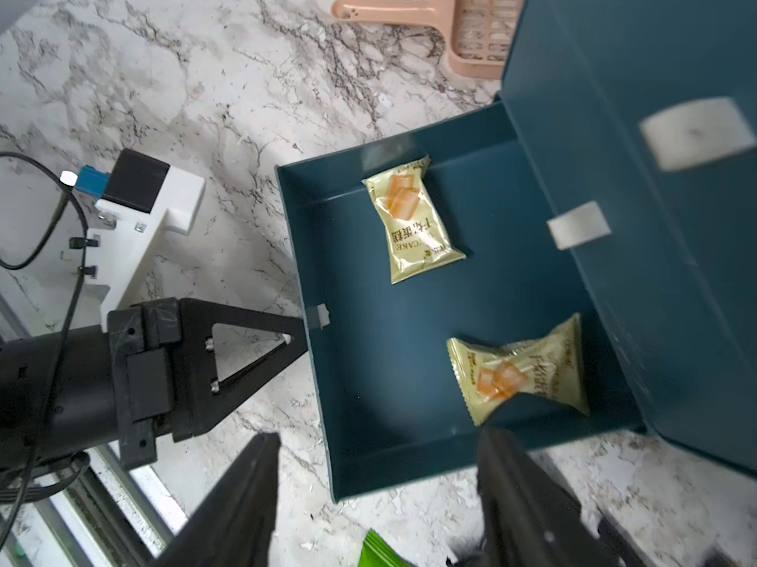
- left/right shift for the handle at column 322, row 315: 3 centimetres to the left
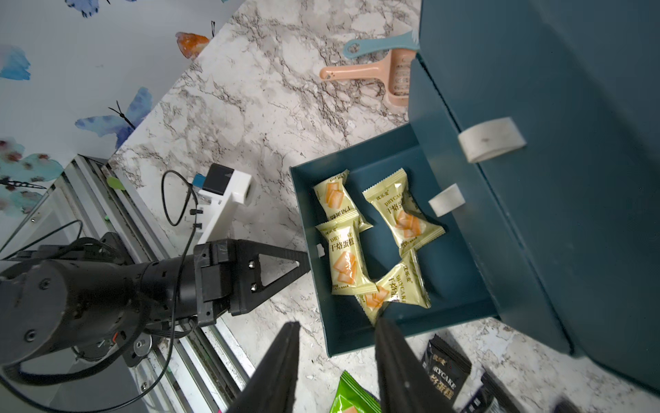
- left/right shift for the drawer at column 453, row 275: 13 centimetres to the right
